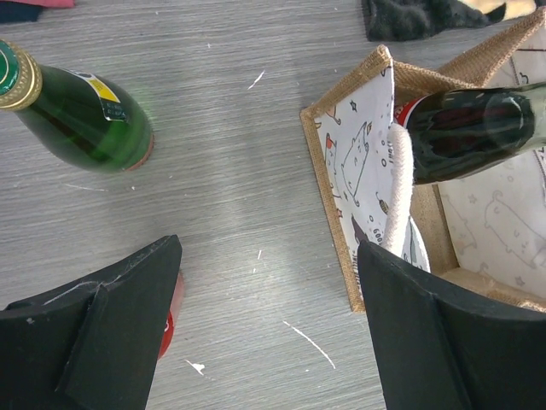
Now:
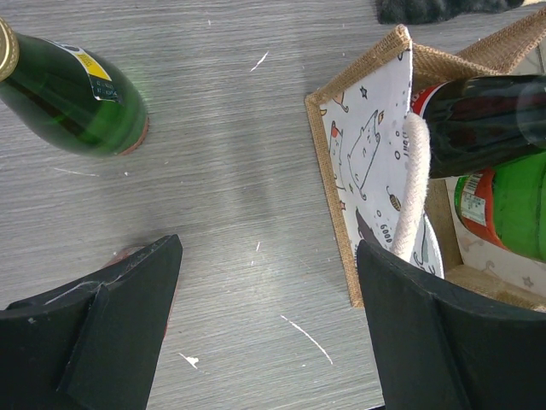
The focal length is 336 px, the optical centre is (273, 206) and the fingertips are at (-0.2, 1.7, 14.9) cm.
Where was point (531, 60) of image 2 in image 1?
[506, 71]
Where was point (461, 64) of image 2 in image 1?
[439, 79]
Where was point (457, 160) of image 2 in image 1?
[440, 166]
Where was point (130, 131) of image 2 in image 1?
[137, 147]
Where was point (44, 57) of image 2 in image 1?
[62, 84]
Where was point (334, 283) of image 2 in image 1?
[334, 288]
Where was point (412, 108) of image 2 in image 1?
[396, 119]
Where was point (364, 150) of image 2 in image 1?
[355, 159]
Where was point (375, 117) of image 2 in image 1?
[364, 128]
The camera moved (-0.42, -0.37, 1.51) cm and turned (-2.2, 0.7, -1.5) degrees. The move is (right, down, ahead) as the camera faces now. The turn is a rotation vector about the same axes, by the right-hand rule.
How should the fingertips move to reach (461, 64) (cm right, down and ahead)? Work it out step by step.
Same point in image 1: (439, 79)
Lens distortion: small
Corrected for the turn = (439, 79) rotated by (2.2, -0.7, 1.5) degrees = (440, 69)
Disparity in x = 440 − 461 = -21 px
Pixels from centre = 440 − 273 = 167 px
Depth = (focal length × move right − pixels from centre × move ahead) / disparity = (336 × (-0.42) − 167 × 1.51) / (-21) = (-141.12 − 252.17) / (-21) = -393.29 / (-21) = 18.7 cm
Right of the camera ≈ 10.7 cm
Down from the camera ≈ -8.0 cm
From the fingertips = (right, down, depth) − fingertips = (10.7, -8.0, 18.7) − (-0.2, 1.7, 14.9) = (10.9, -9.7, 3.8) cm
Between the fingers? no
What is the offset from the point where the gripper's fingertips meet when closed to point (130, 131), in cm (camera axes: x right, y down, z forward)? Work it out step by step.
Same point in image 1: (137, 147)
Lens distortion: small
Corrected for the turn = (137, 147) rotated by (2.2, -0.7, 1.5) degrees = (133, 130)
Disparity in x = 133 − 130 = 3 px, too small to triangulate
Depth by eye ≈ 23.7 cm
Right of the camera = (x − centre x) × depth / focal length = (130 − 273) × 23.7 / 336 = -10.1 cm
Down from the camera = (y − centre y) × depth / focal length = (131 − 206) × 23.7 / 336 = -5.3 cm
From the fingertips = (right, down, depth) − fingertips = (-10.1, -5.3, 23.7) − (-0.2, 1.7, 14.9) = (-9.9, -7.0, 8.8) cm
Between the fingers? no
